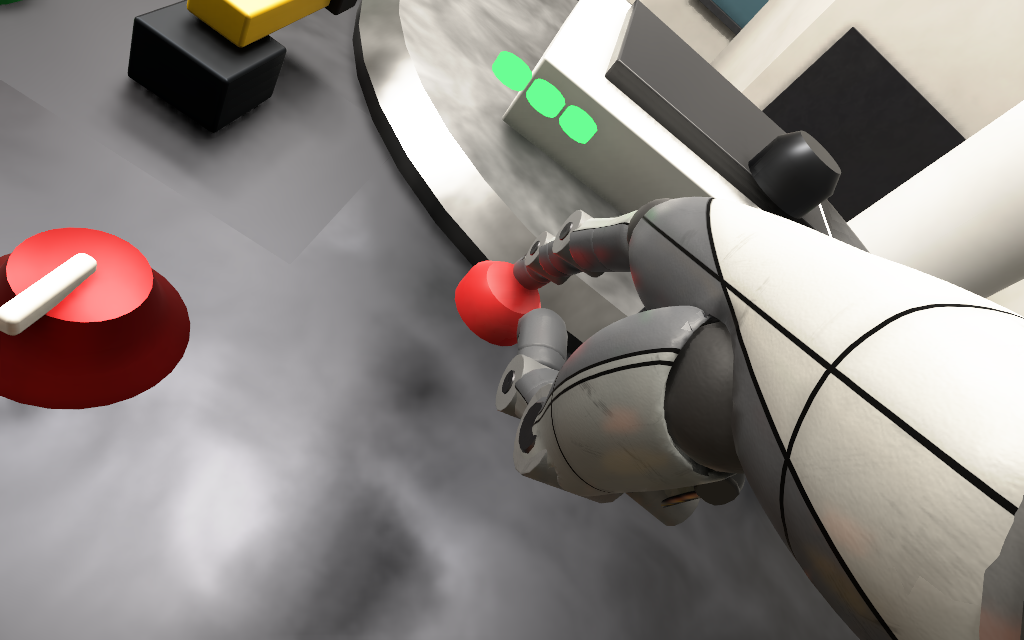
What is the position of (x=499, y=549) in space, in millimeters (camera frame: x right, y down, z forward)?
(-5, 96, 232)

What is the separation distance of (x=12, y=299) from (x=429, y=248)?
0.608 ft

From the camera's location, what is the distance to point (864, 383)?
0.197ft

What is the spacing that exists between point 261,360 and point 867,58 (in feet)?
5.97

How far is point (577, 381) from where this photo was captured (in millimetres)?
101

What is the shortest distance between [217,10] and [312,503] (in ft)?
0.71

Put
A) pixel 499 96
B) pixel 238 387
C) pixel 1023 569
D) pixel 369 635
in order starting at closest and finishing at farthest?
pixel 1023 569
pixel 369 635
pixel 238 387
pixel 499 96

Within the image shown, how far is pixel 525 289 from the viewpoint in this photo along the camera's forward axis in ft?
0.75

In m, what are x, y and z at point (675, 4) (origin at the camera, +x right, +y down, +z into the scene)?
(0.860, -1.660, 2.929)

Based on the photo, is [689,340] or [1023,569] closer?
[1023,569]

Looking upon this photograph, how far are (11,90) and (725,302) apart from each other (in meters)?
0.28

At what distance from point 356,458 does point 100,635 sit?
9.0 cm

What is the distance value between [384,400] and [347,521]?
5.4 centimetres

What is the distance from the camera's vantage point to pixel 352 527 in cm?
20.4

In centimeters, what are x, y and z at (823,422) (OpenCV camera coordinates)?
(3.5, 1.1, 6.2)

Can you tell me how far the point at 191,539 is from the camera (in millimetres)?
174

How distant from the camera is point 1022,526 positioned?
1.82 inches

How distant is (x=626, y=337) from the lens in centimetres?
9.4

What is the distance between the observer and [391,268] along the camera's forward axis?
0.28 metres

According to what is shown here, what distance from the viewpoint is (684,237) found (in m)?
0.11

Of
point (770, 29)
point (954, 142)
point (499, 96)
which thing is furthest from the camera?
point (770, 29)

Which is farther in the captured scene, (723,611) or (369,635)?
(723,611)

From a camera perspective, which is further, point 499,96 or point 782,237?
point 499,96
